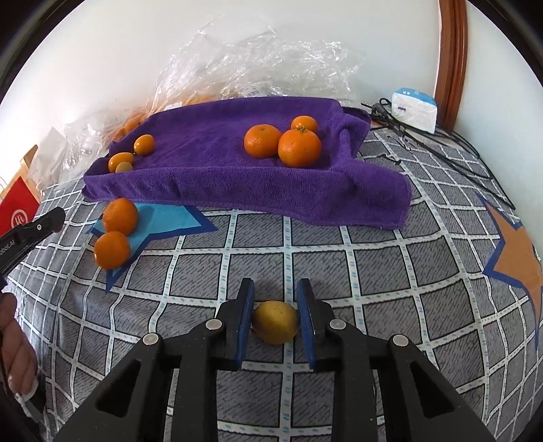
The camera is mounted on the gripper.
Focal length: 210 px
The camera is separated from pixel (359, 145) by 19 centimeters.
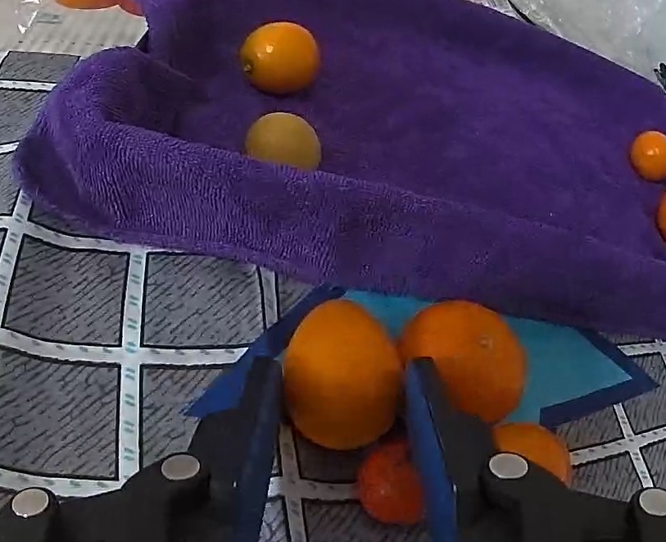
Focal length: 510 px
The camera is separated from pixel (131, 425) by 12 centimeters.
